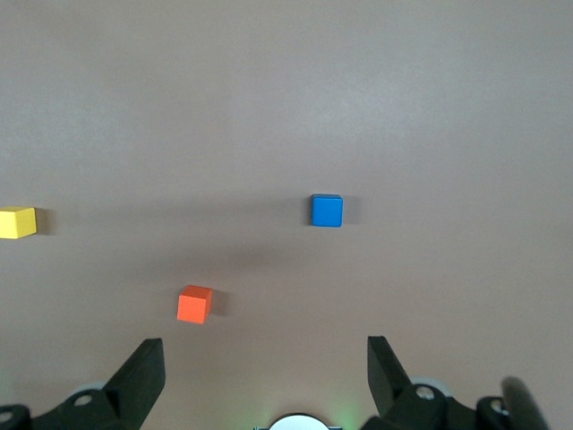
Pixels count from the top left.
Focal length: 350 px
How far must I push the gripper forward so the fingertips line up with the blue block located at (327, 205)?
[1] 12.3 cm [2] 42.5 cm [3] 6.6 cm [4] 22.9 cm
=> [2] 42.5 cm
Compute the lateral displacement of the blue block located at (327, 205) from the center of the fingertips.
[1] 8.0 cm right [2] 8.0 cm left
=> [1] 8.0 cm right
